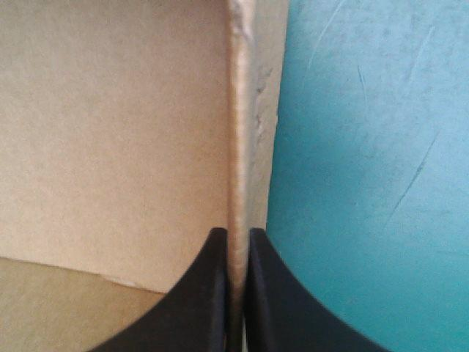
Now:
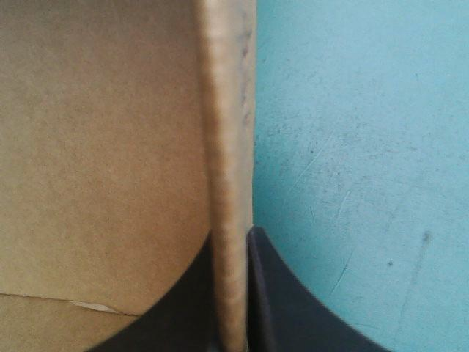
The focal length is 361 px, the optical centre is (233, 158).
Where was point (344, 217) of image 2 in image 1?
[421, 78]
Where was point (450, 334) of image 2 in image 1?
out of view
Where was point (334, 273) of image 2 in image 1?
[401, 178]
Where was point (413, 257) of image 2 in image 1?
out of view
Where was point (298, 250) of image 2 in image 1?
[336, 146]
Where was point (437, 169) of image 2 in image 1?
out of view
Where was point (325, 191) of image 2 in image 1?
[385, 31]
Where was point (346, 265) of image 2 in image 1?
[422, 163]
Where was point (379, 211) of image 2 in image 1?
out of view
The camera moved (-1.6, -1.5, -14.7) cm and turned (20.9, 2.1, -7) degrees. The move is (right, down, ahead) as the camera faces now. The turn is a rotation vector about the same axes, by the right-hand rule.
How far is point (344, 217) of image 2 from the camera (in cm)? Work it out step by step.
In image 1: (421, 78)
Lens distortion: small
With the camera's turn undone = (421, 78) rotated by (-20.9, -2.1, 7) degrees = (404, 234)
Shift in x = 404 - 344 = 60 px
Pixels from centre = 404 - 233 = 171 px
Depth = (focal length * move right - pixels from centre * move ahead) / shift = (361 * (-1.6) - 171 * (-14.7)) / 60 = (-577.6 - (-2513.7)) / 60 = 1936.1 / 60 = 32.3 cm
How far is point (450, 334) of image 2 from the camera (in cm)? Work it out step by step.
In image 1: out of view, so can't triangulate
Depth by eye ≈ 29.4 cm
